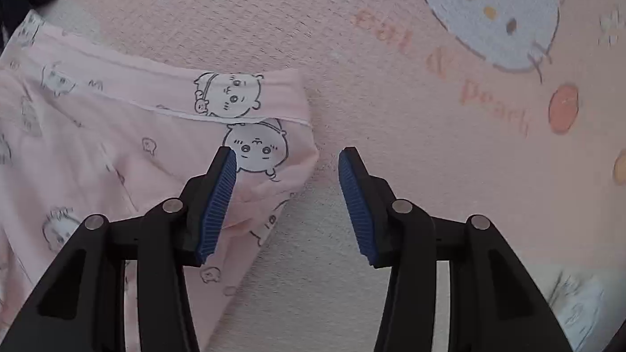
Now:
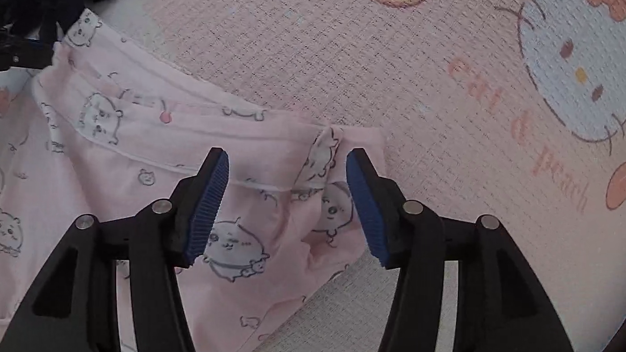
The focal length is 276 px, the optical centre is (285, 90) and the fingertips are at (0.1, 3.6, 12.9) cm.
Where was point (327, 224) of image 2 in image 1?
[264, 164]
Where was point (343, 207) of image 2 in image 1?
[276, 145]
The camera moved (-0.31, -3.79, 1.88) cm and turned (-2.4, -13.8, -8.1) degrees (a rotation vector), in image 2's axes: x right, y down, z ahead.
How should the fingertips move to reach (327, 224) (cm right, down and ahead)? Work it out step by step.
Same point in image 1: (264, 164)
Lens distortion: too large to triangulate
Depth ≈ 13.7 cm
Right of the camera ≈ 2.3 cm
Down from the camera ≈ 7.4 cm
From the fingertips = (right, down, depth) - fingertips = (2.3, 7.4, 13.7) - (0.1, 3.6, 12.9) = (2.2, 3.8, 0.8) cm
Would the fingertips close on that exact spot? no
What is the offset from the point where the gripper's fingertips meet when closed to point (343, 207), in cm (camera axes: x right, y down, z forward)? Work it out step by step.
Same point in image 1: (276, 145)
Lens distortion: too large to triangulate
Depth ≈ 14.0 cm
Right of the camera ≈ 3.2 cm
Down from the camera ≈ 6.5 cm
From the fingertips = (right, down, depth) - fingertips = (3.2, 6.5, 14.0) - (0.1, 3.6, 12.9) = (3.1, 2.9, 1.1) cm
Would the fingertips close on that exact spot? no
